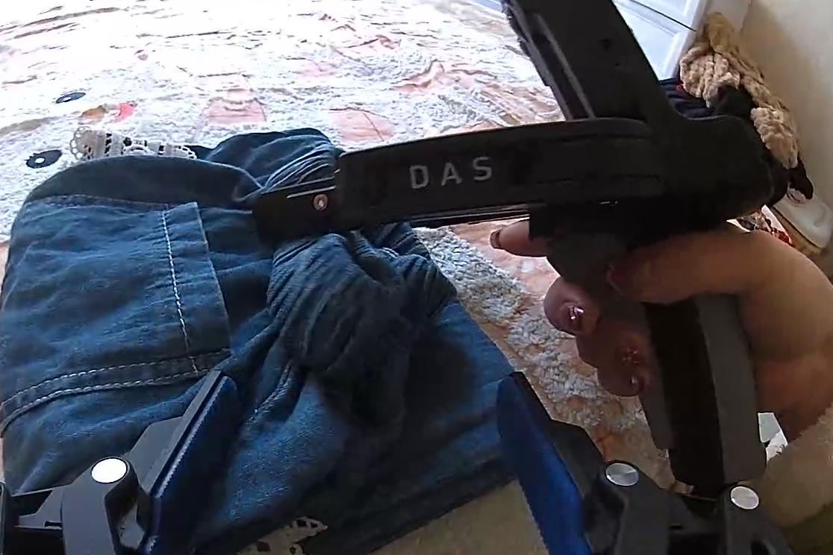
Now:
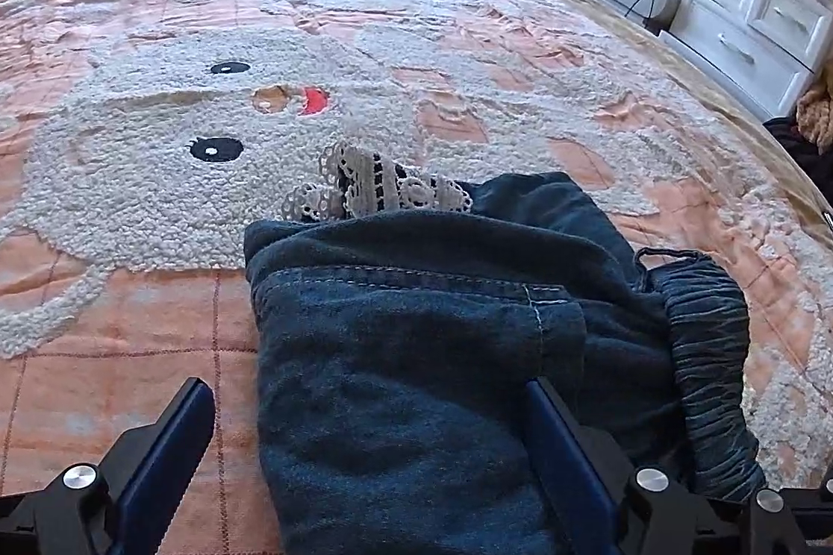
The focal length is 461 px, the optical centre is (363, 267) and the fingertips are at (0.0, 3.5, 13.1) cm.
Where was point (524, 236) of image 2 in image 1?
[171, 164]
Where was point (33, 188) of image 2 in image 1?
out of view
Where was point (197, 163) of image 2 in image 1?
[28, 170]
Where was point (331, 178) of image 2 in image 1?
[78, 154]
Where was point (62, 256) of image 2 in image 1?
out of view
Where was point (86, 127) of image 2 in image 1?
out of view
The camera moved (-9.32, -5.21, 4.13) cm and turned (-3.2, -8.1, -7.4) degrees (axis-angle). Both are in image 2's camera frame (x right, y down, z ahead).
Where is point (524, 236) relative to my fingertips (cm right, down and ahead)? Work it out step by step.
Match in image 1: (171, 164)
Lens distortion: too large to triangulate
Depth by eye ~ 14.0 cm
Right of the camera ~ 5.1 cm
Down from the camera ~ -1.0 cm
Offset = (right, down, depth) - fingertips = (5.1, -1.0, 14.0) - (0.0, 3.5, 13.1) = (5.1, -4.5, 0.9) cm
Would closing now pinch that exact spot? no
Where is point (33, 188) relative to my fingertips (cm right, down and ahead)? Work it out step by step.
Match in image 1: out of view, so can't triangulate
Depth by eye ~ 20.9 cm
Right of the camera ~ -18.7 cm
Down from the camera ~ -4.5 cm
Offset = (right, down, depth) - fingertips = (-18.7, -4.5, 20.9) - (0.0, 3.5, 13.1) = (-18.7, -8.0, 7.8) cm
Would closing now pinch that exact spot? no
